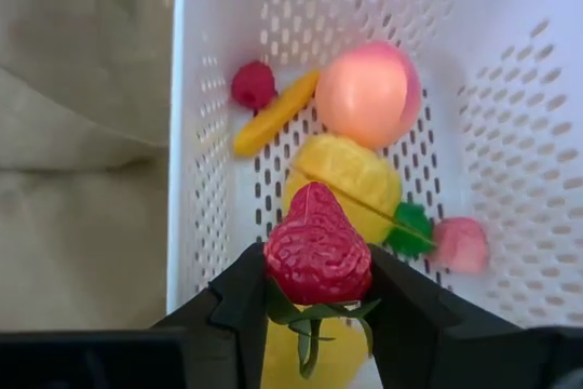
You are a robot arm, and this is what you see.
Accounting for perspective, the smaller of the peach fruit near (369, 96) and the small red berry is the small red berry.
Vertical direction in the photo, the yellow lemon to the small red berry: up.
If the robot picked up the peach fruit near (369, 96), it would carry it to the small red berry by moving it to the left in the frame.
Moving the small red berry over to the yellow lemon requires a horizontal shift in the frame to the right.
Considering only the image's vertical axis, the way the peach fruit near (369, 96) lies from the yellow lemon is up.
